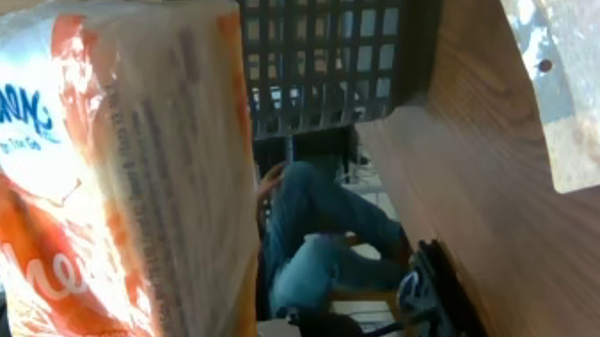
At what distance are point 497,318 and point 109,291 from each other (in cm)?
47.7

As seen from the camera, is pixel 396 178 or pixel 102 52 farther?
pixel 396 178

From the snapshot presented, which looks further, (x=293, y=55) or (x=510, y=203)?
(x=293, y=55)

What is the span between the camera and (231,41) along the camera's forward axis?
92 mm

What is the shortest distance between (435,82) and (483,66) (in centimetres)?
10.4

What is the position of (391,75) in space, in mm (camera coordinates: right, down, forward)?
(92, -97, 626)

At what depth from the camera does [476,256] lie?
545 mm

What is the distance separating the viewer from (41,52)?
2.72 inches

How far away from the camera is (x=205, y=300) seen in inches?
3.42

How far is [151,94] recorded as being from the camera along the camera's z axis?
0.070 meters

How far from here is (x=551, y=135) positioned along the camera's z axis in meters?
0.376

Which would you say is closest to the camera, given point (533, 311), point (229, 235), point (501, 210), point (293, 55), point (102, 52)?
point (102, 52)

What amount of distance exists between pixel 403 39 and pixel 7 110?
1.856 ft

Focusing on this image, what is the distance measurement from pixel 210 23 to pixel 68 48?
0.080 ft

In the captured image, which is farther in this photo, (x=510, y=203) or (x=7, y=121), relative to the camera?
(x=510, y=203)

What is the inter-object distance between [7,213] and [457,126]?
52.1 centimetres

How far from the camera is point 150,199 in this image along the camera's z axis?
0.074 metres

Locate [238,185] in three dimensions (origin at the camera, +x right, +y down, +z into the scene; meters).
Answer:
(-0.010, 0.003, 0.097)

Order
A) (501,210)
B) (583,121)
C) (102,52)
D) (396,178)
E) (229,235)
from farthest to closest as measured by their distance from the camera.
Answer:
(396,178) → (501,210) → (583,121) → (229,235) → (102,52)

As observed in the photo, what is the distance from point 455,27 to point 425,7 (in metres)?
0.045

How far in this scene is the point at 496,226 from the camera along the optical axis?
508 millimetres

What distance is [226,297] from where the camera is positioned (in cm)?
9.4

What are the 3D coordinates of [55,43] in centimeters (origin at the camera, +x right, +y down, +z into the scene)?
(-3.0, -1.6, 6.8)
